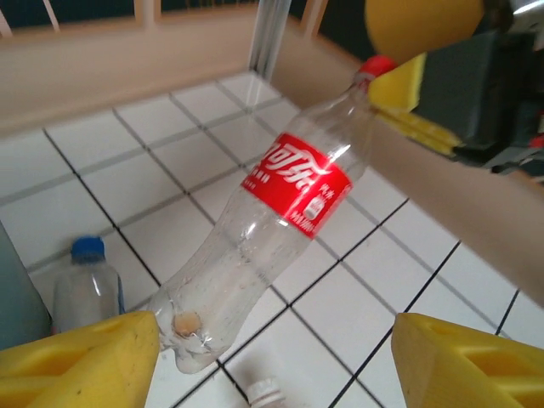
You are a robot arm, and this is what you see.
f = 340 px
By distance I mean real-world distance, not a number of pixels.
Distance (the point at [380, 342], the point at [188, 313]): 26.5 cm
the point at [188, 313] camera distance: 21.2 cm
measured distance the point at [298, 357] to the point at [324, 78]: 50.5 cm
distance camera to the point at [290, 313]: 38.2 cm
